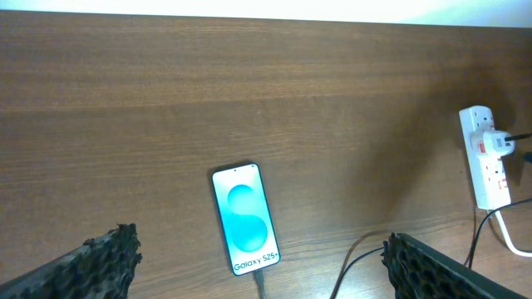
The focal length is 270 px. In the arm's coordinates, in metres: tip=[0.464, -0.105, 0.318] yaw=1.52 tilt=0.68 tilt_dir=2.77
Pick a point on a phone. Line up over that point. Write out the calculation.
Phone: at (237, 181)
Where the gripper would land: (211, 211)
Offset right in the picture: about 0.037 m
Offset up in the picture: about 0.044 m
Picture right, in the arm's axes = (cos(yaw), sin(yaw)) = (cos(1.52), sin(1.52)) = (0.051, 0.999)
Picture up, in the arm's axes = (-sin(yaw), cos(yaw)) = (-0.999, 0.051)
Move = offset right * picture right + offset up * picture up = 0.037 * (0.051, 0.999) + 0.044 * (-0.999, 0.051) = (-0.042, 0.039) m
Goal = tip + move = (0.464, -0.105) + (-0.042, 0.039) = (0.422, -0.066) m
Length of the move = sqrt((-0.042)^2 + 0.039^2) = 0.057 m
Lined up already (within 0.02 m)? 0.057 >= 0.02, so no
